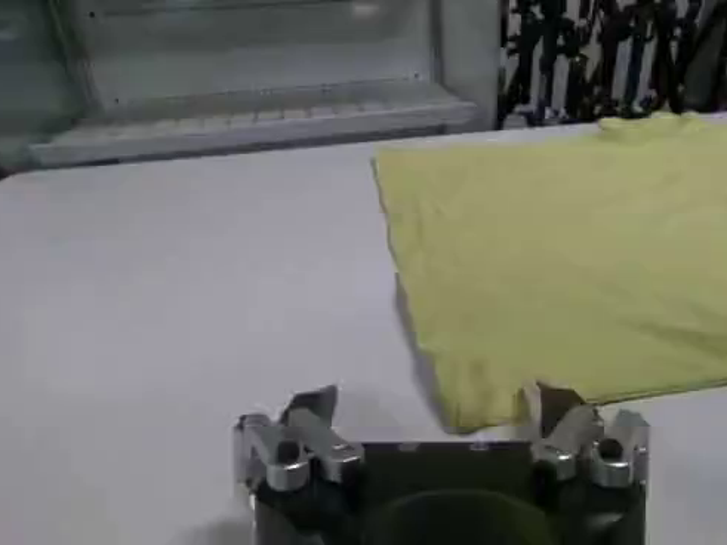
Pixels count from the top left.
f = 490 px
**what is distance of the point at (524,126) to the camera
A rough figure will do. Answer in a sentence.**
I'd estimate 127 cm.

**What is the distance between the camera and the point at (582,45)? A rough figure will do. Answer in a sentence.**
That's 105 cm.

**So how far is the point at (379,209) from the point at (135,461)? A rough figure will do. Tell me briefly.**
roughly 28 cm

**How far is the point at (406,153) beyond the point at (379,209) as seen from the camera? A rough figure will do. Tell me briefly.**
By about 13 cm.

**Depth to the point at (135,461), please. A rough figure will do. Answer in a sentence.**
It's about 21 cm away.

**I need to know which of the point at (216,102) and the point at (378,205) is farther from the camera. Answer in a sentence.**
It would be the point at (216,102).

